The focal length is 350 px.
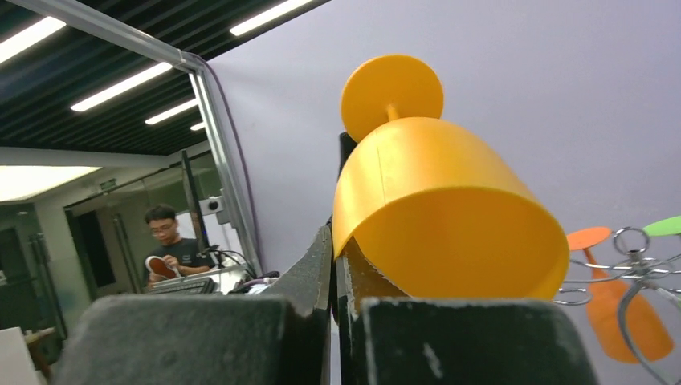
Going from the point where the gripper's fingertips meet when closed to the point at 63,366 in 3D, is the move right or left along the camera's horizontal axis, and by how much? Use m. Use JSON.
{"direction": "left", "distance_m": 0.023}

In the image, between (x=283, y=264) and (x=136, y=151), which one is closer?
(x=283, y=264)

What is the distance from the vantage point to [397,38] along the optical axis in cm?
73.1

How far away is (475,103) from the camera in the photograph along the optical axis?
0.698 metres

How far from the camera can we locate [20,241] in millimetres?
4334

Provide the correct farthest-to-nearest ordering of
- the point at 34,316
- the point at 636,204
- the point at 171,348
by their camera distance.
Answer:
1. the point at 34,316
2. the point at 636,204
3. the point at 171,348

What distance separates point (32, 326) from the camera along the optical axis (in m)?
4.134

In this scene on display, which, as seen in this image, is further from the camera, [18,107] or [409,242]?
[18,107]

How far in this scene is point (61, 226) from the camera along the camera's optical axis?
16.014 feet

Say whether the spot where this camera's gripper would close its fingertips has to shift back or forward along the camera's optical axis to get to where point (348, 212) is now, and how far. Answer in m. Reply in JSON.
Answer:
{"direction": "back", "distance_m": 0.027}

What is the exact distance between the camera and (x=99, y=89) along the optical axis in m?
2.966

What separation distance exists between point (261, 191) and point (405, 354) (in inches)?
32.86

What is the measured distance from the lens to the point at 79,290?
15.776 feet

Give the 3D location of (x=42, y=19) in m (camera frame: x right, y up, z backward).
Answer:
(-1.711, 1.008, -1.995)

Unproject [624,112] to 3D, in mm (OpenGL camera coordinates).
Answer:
(524, 149, -630)

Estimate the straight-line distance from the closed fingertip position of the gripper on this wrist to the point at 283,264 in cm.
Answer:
72.1

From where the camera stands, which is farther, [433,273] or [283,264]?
[283,264]

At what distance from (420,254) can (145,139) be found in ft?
15.913

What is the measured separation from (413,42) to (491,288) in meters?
0.682

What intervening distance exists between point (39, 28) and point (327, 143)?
2328 millimetres

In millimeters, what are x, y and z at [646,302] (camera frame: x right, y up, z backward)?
(409, -145, -458)

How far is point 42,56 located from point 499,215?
320.7 cm

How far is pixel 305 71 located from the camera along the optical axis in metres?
0.791

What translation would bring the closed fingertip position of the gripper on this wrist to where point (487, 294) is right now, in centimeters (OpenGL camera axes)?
(6.6, -2.7, 0.0)

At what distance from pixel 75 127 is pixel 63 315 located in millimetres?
2780

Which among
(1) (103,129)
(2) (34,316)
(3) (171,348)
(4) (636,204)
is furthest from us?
(2) (34,316)

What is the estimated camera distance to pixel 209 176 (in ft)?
14.591
